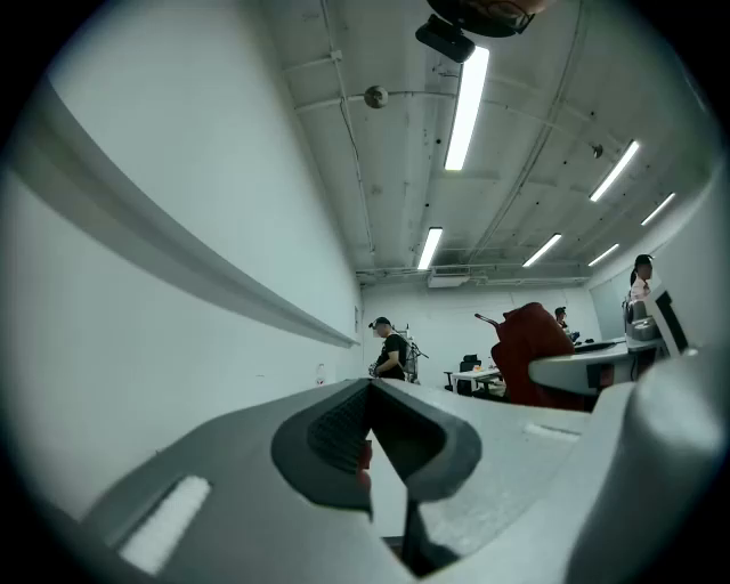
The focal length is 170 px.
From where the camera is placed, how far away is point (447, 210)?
2.58 meters

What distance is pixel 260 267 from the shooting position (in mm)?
829

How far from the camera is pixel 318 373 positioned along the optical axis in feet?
5.82

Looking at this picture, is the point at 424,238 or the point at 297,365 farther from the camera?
the point at 424,238

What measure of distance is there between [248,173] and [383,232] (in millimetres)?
2513

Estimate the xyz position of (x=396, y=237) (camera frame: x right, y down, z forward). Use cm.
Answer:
(57.0, -105.2, 312.9)

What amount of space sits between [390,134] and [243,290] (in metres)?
2.10

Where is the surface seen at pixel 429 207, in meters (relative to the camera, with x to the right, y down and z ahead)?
(1.031, -1.412, 2.539)

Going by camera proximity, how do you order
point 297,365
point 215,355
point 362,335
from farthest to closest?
1. point 362,335
2. point 297,365
3. point 215,355

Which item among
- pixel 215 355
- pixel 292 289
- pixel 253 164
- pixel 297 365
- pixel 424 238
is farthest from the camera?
pixel 424 238

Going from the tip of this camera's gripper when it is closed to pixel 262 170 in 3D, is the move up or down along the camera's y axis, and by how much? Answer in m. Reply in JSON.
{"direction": "up", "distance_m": 0.797}

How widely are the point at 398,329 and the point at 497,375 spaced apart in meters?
2.35

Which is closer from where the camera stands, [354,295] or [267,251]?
[267,251]

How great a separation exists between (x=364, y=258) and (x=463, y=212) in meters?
2.06

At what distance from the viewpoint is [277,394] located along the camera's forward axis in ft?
3.39

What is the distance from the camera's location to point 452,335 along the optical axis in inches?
149.36

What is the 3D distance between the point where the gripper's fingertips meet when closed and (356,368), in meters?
3.73

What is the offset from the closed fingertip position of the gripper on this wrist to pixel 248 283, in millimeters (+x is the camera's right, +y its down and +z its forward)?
(-637, -107, 702)

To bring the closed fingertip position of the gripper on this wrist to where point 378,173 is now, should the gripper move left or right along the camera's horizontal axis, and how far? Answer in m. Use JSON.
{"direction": "right", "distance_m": 0.148}

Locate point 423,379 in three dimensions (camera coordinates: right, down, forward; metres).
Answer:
(1.294, 1.932, 3.528)

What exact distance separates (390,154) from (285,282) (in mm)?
1914

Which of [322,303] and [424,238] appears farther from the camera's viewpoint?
[424,238]

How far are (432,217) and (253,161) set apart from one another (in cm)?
276.4

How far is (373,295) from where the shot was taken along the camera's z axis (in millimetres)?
4355

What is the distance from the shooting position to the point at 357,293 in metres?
3.89

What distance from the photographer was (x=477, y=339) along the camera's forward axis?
3.68 m

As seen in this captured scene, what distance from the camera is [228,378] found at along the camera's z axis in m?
0.67
